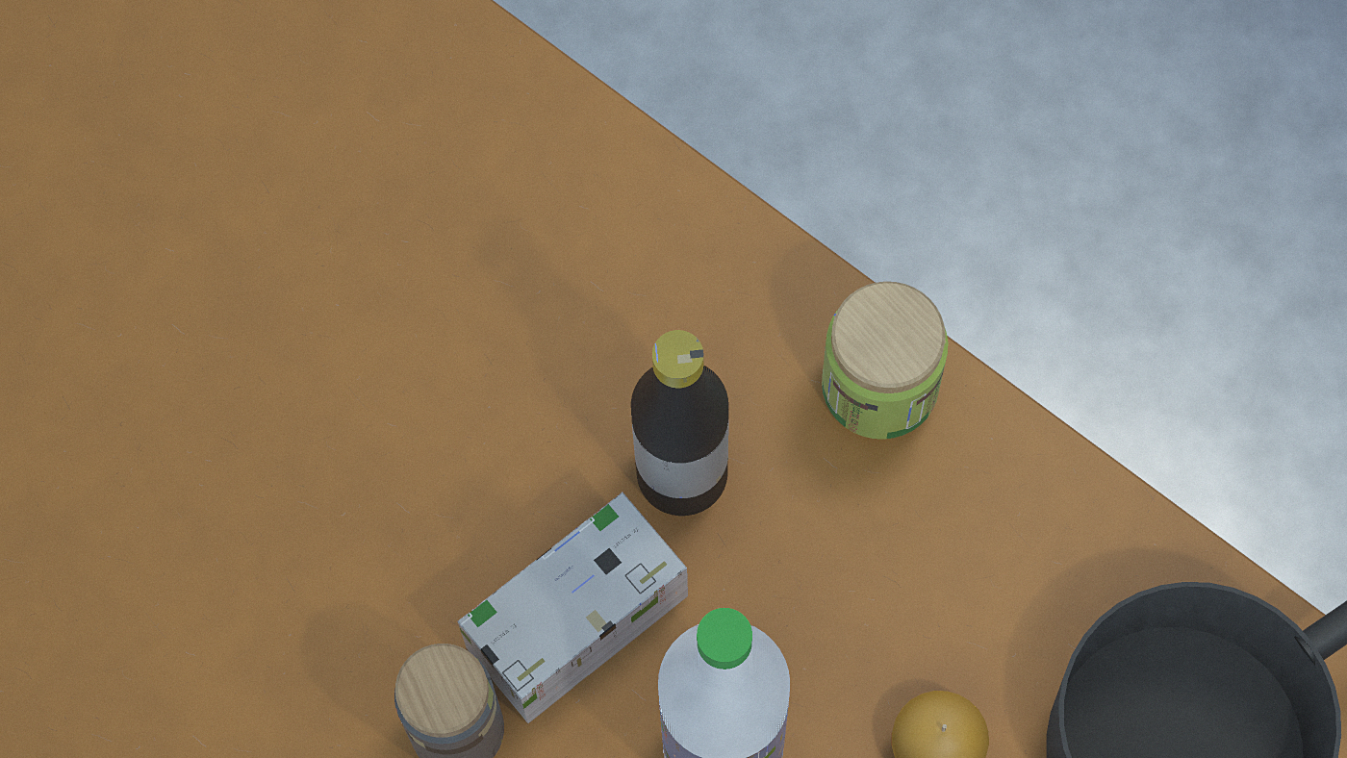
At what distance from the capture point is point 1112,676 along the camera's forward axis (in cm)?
185.3

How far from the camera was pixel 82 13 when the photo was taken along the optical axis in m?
2.021

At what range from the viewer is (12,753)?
1850mm

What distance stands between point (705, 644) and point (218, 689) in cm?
43.7

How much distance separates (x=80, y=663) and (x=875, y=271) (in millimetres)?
1202

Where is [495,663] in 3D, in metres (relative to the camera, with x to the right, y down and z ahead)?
(-0.110, 0.176, 1.793)

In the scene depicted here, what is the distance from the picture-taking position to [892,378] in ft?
5.957

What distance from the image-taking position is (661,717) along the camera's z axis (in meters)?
1.709

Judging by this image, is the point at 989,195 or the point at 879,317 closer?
the point at 879,317

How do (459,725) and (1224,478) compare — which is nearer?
(459,725)

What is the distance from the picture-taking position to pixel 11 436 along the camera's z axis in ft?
6.299

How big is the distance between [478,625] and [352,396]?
0.210 metres

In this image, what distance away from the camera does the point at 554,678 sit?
1.803 metres

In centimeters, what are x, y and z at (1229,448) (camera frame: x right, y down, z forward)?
(53.9, 6.8, 281.5)

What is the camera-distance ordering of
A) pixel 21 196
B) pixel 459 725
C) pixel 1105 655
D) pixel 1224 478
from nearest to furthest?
pixel 459 725, pixel 1105 655, pixel 21 196, pixel 1224 478

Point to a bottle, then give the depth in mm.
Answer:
(680,428), 1747 mm

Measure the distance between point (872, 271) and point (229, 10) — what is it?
101.0 cm

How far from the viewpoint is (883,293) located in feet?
6.018
